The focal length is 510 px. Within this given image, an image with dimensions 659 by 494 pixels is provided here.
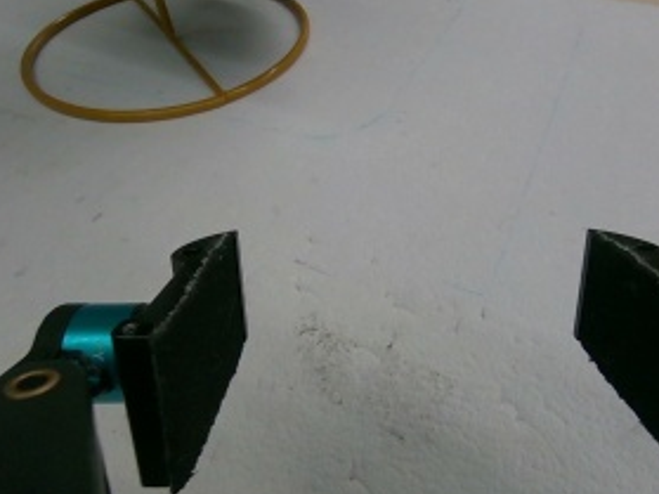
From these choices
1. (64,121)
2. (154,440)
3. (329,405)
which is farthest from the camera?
(64,121)

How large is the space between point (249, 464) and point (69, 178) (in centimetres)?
14.7

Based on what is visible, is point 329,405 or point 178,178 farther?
point 178,178

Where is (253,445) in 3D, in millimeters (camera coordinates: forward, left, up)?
(142, 21, -54)

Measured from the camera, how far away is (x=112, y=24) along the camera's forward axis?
305 millimetres

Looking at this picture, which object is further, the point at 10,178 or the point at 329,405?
the point at 10,178

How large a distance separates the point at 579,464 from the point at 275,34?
0.256 m

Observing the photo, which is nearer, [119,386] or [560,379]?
[119,386]

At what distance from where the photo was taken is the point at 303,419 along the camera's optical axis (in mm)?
146

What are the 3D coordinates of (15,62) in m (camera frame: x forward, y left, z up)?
(0.283, 0.169, 0.100)

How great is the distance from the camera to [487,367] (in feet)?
0.501

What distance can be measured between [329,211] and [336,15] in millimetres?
160

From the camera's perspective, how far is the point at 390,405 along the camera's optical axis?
147 mm

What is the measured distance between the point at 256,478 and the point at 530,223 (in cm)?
12.9

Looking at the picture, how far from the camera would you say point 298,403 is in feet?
0.489

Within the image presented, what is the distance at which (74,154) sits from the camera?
0.229 meters

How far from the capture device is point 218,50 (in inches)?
11.02

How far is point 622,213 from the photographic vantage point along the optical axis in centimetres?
19.0

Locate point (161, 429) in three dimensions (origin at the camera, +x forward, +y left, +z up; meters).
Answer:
(0.069, 0.022, -0.024)

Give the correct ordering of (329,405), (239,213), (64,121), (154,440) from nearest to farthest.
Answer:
(154,440) → (329,405) → (239,213) → (64,121)

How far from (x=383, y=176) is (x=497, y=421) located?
4.21 inches

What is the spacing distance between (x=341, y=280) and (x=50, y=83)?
19.5cm

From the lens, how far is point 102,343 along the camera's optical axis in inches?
2.95
